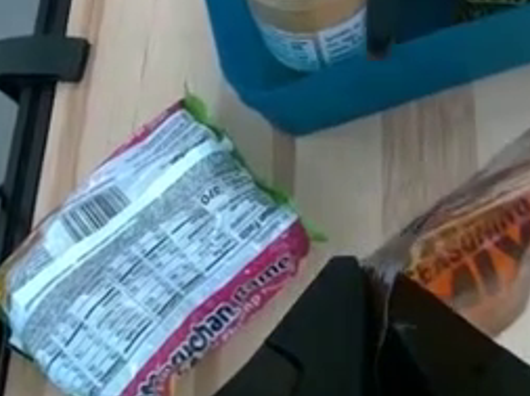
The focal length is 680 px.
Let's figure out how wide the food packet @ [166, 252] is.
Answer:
123 millimeters
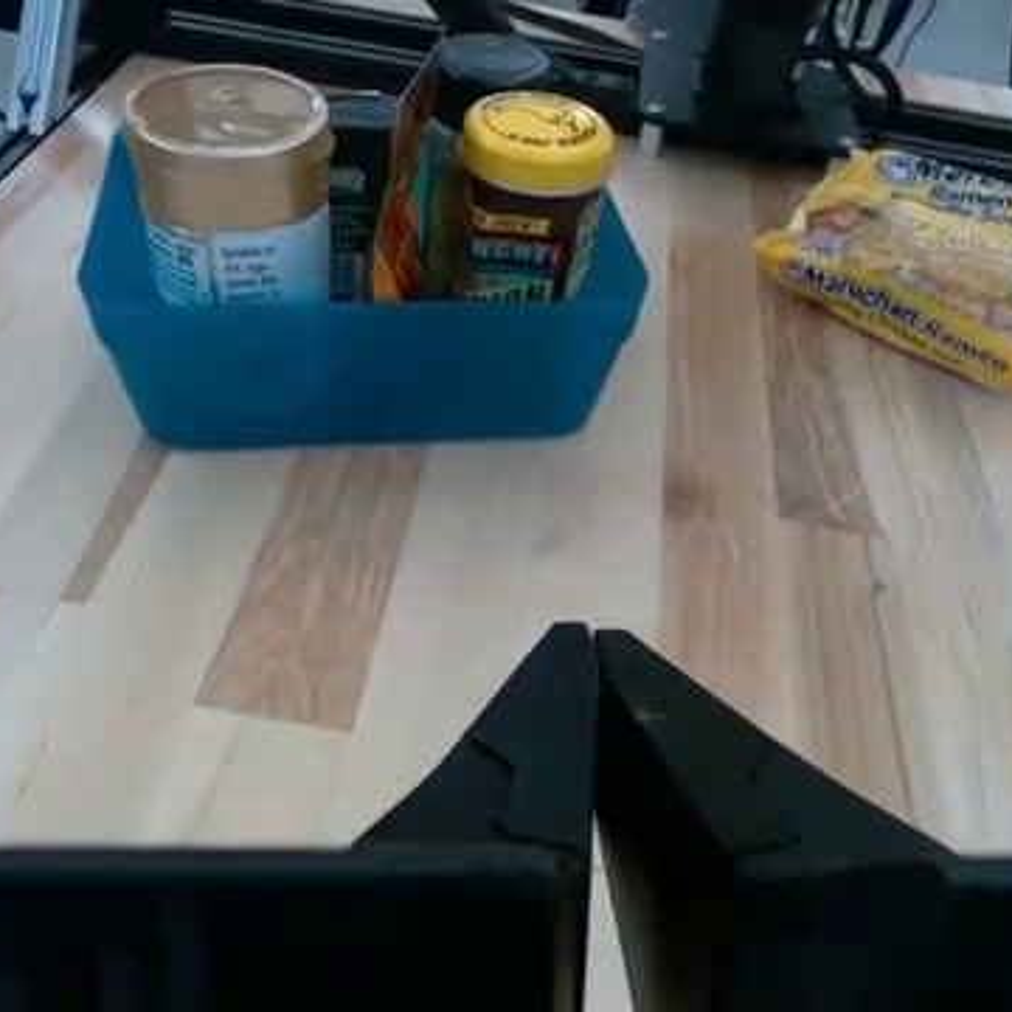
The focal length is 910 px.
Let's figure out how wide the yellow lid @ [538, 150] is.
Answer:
45 millimeters
